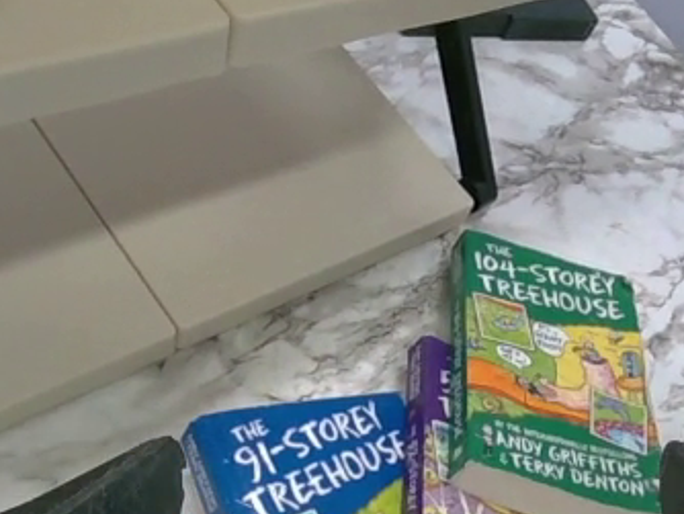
**Is the green book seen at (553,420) in the direction the gripper goes when it moves right in the camera image?
A. no
B. yes**
B

**If this photo were rotated a quarter turn anticlockwise, which part would the green book end up in, top or bottom?
A. bottom
B. top**
B

